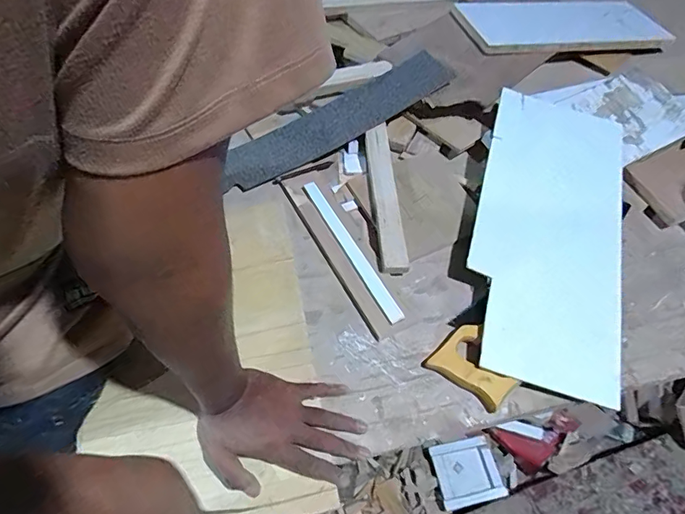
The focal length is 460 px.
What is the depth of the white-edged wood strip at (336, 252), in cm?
65.7
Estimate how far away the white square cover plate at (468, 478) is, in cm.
108.4
